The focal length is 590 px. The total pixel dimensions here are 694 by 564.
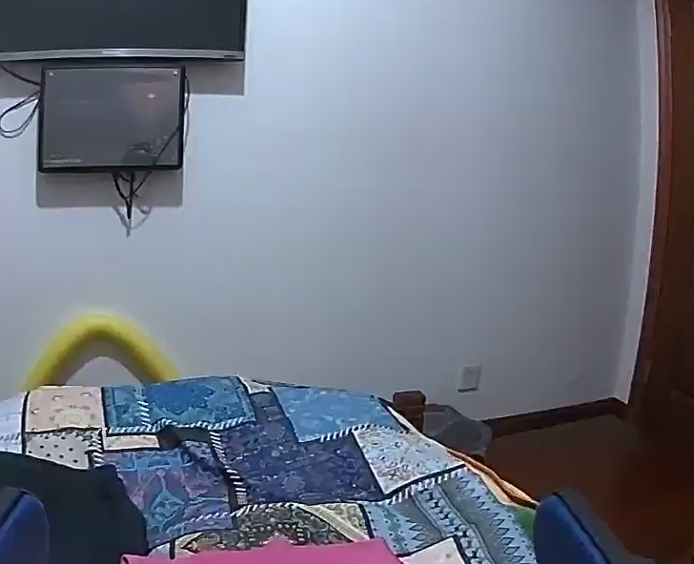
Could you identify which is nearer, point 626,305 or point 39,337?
point 39,337

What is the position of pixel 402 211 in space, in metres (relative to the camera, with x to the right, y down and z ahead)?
(0.181, -0.226, 1.880)

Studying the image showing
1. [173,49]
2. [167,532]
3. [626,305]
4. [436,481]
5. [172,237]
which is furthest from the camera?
[626,305]

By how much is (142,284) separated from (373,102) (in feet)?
2.92

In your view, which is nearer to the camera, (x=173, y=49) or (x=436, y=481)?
(x=436, y=481)

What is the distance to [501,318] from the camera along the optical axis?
83.45 inches

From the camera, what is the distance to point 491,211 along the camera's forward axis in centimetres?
201.3

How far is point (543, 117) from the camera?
2042mm

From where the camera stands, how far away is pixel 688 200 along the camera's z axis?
80.68 inches

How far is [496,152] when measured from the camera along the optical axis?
198.2 centimetres

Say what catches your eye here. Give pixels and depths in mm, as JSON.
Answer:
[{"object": "patchwork-quilted bed", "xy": [308, 449], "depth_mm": 859}]

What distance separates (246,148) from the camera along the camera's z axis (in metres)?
1.65

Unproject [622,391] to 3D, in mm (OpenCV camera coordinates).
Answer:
(1253, 466, 2418)

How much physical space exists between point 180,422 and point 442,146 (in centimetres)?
134.1

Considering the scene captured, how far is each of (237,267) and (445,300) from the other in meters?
0.73

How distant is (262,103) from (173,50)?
12.16 inches

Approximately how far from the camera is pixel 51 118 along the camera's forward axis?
1.35 metres

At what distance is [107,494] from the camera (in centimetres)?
61.7
